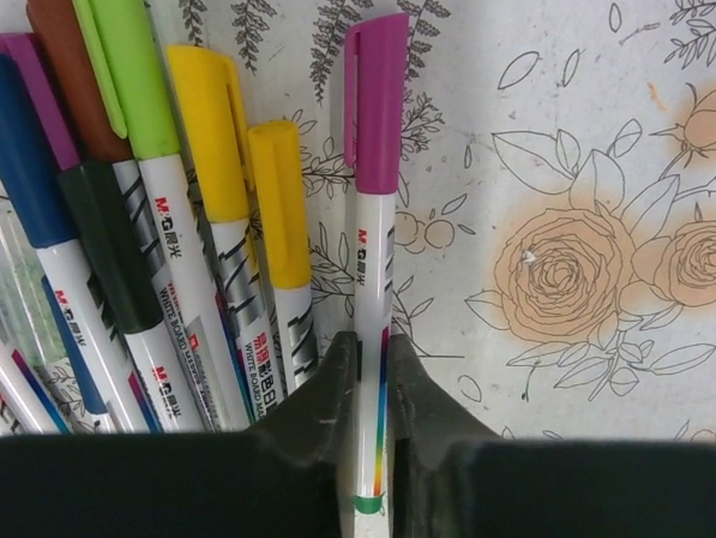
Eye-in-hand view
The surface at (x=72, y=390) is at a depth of sixteen centimetres.
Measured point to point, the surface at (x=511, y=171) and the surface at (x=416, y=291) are four centimetres apart.
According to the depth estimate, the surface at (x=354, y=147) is thirteen centimetres from the camera.
